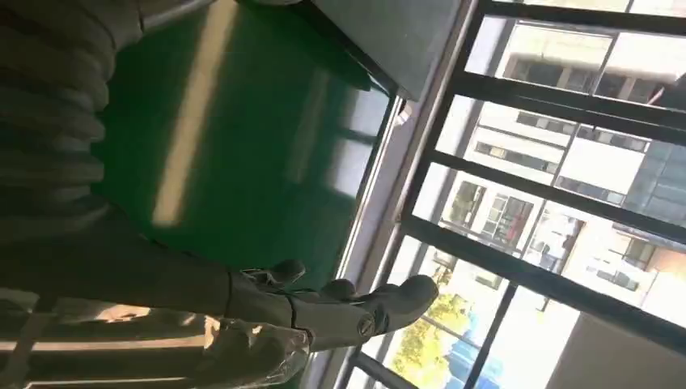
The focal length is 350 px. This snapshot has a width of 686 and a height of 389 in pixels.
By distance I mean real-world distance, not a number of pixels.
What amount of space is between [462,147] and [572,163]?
704 mm

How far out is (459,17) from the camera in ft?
7.757

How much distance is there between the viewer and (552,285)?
2.087 metres

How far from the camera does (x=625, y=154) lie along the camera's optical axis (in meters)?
2.095

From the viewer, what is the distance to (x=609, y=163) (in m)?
2.130

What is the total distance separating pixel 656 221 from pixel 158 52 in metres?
2.578

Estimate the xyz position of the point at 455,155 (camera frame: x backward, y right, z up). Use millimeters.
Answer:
(-2589, 831, 307)

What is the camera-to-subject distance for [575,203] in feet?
7.126

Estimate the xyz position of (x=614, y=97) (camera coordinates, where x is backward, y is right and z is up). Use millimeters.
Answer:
(-2152, 1684, 615)

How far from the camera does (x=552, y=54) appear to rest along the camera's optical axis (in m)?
2.375

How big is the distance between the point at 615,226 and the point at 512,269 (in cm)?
63.6

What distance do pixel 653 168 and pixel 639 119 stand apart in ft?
0.990

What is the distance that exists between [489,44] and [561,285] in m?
1.746

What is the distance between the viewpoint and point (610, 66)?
218.5cm

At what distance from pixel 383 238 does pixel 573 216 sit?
1.197 meters

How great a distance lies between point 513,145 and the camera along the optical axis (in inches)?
95.22

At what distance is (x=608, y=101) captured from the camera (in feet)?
7.006

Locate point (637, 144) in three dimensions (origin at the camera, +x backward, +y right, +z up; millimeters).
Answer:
(-2070, 1760, 311)
